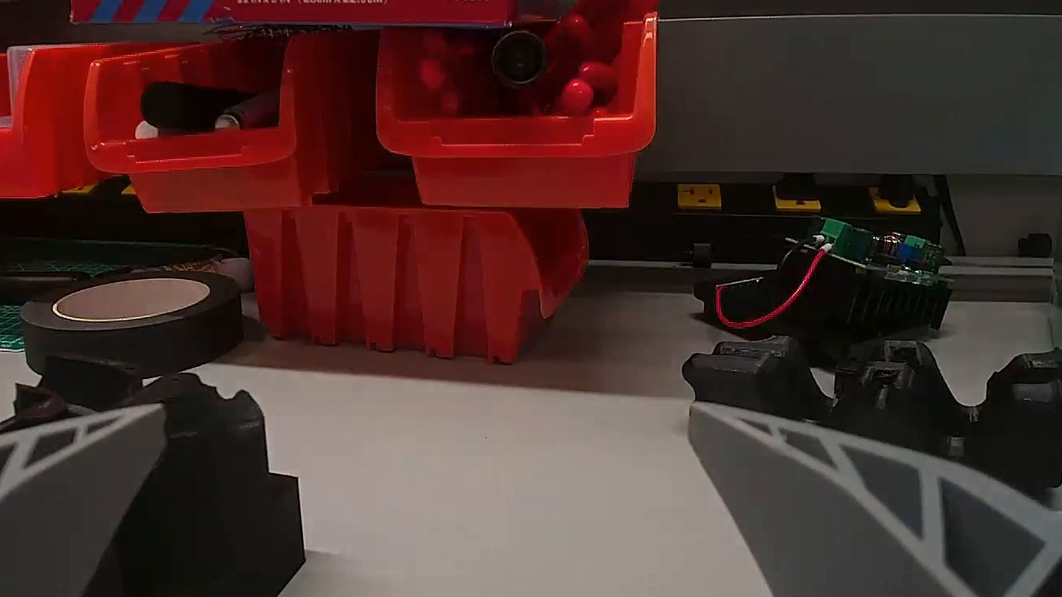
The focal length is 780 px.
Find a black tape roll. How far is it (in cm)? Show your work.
Position in the image: (167, 320)
Endpoints: (23, 331), (242, 318)
Apparent size = √((242 - 23)² + (331 - 318)²) = 219 px
Physical size ≈ 10.4 cm
Depth = focal length × physical size / apparent size = 780 × 10.4 / 219 = 37.0 cm
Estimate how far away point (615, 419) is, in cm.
29.6
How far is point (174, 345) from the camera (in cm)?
36.0
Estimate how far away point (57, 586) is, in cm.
8.2
